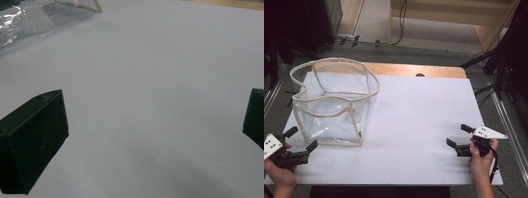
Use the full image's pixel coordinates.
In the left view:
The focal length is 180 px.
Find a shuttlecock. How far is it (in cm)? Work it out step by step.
Pixel: (36, 20)
Opposite edges: (21, 20), (46, 14)
Apparent span = sqrt((46 - 21)^2 + (20 - 14)^2) = 26 px
Real span: about 6.1 cm
Depth = focal length * real span / apparent span = 180 * 6.1 / 26 = 42.2 cm
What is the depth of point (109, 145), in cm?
15.8
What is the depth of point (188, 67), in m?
0.223
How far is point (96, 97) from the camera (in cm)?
20.3
